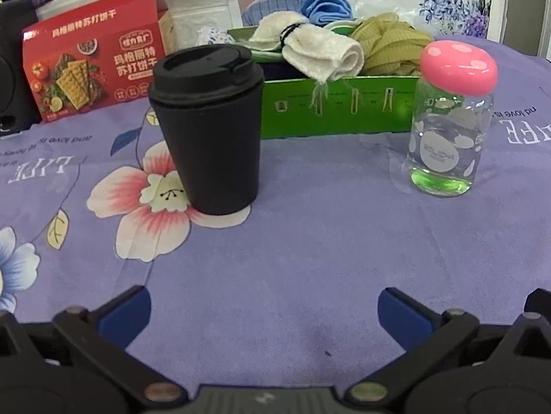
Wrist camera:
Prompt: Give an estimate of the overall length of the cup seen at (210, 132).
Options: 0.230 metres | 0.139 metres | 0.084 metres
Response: 0.139 metres

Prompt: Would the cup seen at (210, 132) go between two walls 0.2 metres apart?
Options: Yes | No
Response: Yes

